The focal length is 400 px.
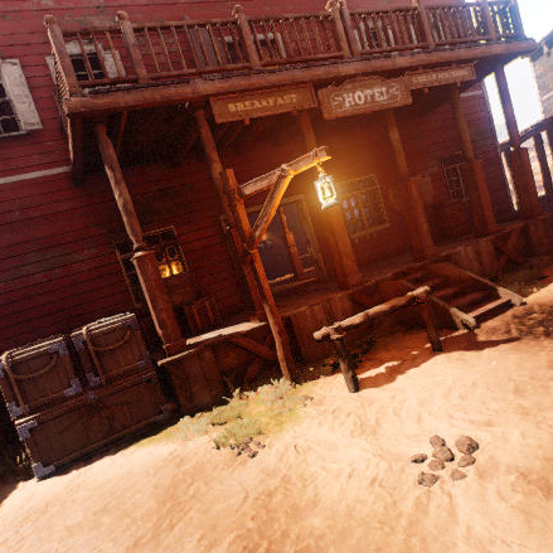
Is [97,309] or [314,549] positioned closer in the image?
[314,549]

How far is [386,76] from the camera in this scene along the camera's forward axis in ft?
28.4

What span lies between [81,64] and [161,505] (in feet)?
29.8

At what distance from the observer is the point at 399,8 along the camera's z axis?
8.49m

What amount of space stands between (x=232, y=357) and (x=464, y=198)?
1014 cm

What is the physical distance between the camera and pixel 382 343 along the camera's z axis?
7068 mm

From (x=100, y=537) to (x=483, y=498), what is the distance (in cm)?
324

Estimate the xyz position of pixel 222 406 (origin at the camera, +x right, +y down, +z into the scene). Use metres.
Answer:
(-0.86, 2.06, 6.11)

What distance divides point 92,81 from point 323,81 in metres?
3.82

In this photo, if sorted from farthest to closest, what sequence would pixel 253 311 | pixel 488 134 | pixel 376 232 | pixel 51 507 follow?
pixel 488 134 → pixel 376 232 → pixel 253 311 → pixel 51 507

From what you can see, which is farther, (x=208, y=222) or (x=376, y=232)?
(x=376, y=232)

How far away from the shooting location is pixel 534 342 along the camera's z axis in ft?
17.1

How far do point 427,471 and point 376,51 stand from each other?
759 cm

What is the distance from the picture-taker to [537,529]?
233 cm

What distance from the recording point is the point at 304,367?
273 inches

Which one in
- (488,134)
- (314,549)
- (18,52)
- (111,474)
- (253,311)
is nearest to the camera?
(314,549)

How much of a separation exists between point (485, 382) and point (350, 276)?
11.9ft

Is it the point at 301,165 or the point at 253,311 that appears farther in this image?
the point at 253,311

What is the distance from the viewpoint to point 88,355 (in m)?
5.80

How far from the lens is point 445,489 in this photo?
114 inches

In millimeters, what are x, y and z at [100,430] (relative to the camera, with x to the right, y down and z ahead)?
(-2639, 2307, 5640)

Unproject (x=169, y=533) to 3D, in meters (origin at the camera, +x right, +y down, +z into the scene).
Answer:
(-0.92, 2.20, 3.19)

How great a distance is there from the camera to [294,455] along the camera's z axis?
394 cm
